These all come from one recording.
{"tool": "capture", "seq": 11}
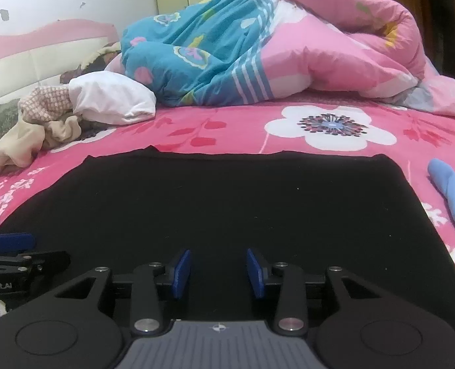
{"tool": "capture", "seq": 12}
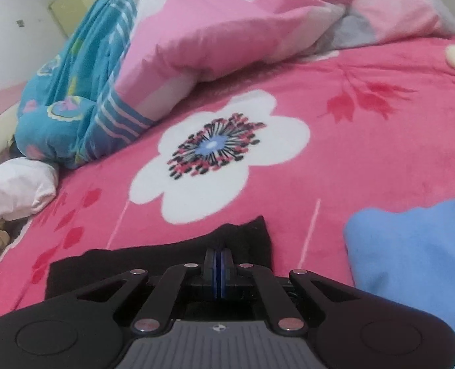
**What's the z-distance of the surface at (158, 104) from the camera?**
41.4 centimetres

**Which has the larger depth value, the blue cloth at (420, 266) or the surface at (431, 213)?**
The surface at (431, 213)

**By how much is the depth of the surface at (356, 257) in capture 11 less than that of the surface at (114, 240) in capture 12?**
10.1 centimetres

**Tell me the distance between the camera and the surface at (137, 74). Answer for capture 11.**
60.3 centimetres

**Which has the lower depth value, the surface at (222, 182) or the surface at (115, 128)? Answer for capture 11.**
The surface at (222, 182)

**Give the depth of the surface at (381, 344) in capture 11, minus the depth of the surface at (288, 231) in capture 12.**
-12.4 centimetres

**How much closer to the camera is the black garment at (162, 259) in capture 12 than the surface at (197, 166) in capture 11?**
14.1 centimetres

